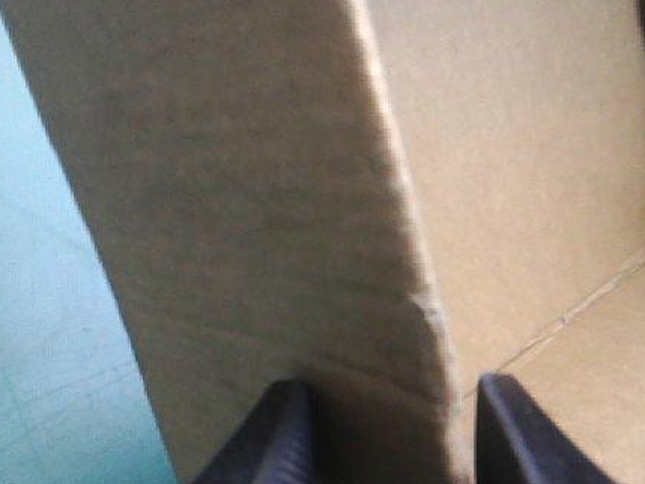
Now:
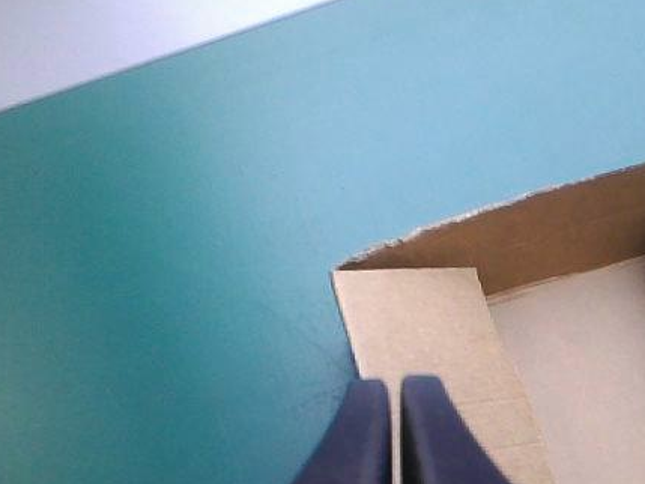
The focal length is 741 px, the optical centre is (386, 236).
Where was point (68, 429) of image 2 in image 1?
out of view
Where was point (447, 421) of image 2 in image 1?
on the gripper
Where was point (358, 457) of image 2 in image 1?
on the gripper
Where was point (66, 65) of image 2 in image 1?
out of view
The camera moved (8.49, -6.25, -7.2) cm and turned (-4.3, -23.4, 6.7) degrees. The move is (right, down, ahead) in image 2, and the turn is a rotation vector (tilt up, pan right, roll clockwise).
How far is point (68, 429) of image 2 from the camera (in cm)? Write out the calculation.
In image 1: out of view, so can't triangulate
Depth by eye: about 48.6 cm
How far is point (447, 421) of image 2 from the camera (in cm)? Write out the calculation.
In image 1: it moves with the camera, so can't triangulate
Depth by eye: about 9.9 cm
